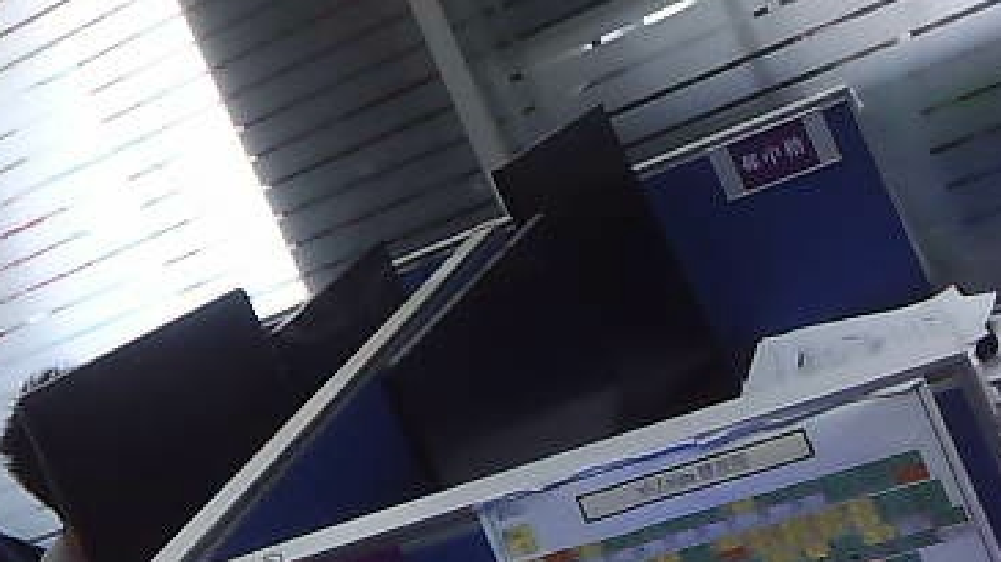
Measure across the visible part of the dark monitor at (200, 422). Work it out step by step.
True size ≈ 26.9 cm
Endpoints: (55, 495), (283, 381)
Size in the image = √((283 − 55)² + (495 − 381)²) = 255 px
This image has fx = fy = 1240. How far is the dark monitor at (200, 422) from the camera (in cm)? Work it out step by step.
Distance = focal length × true size / size in the image = 1240 × 26.9 / 255 = 130.8 cm
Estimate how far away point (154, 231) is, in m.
2.193
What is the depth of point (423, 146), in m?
2.013
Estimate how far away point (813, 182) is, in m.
1.800
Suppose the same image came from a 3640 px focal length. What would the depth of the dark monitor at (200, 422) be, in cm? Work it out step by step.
Distance = focal length × true size / size in the image = 3640 × 26.9 / 255 = 384.0 cm
